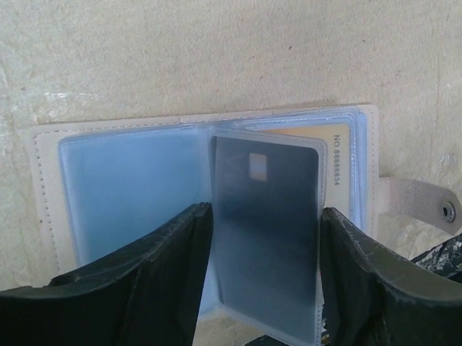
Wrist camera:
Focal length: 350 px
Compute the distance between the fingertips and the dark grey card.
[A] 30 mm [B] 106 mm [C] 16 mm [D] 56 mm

[C]

